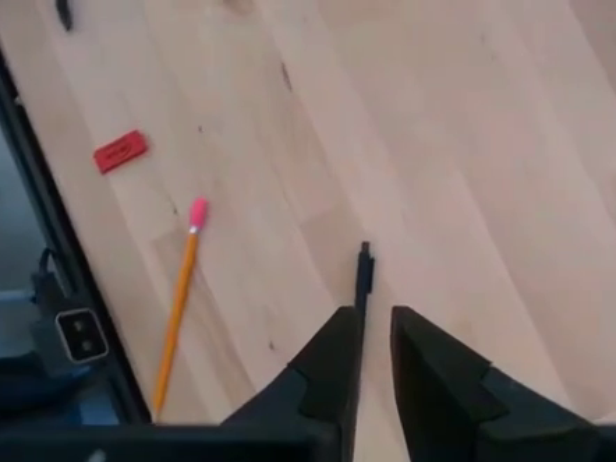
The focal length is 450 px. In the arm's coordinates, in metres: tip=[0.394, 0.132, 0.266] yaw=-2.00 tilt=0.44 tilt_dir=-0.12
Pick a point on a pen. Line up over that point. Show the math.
Pen: at (363, 281)
Where the gripper would land: (393, 290)
Error right in the image ≈ -0.026 m
Error up in the image ≈ 0.008 m
Image right, in the arm's axes = (cos(yaw), sin(yaw)) = (cos(-2.00), sin(-2.00)) = (-0.416, -0.909)
Image up, in the arm's axes = (-sin(yaw), cos(yaw)) = (0.909, -0.416)
Move = error right · image right + error up · image up = -0.026 · (-0.416, -0.909) + 0.008 · (0.909, -0.416) = (0.018, 0.020) m
New position = tip + move = (0.394, 0.132) + (0.018, 0.020) = (0.412, 0.152) m
Length of the move = √(0.018² + 0.020²) = 0.027 m
Lined up before moving (within 0.02 m)? 0.027 ≥ 0.02, so no
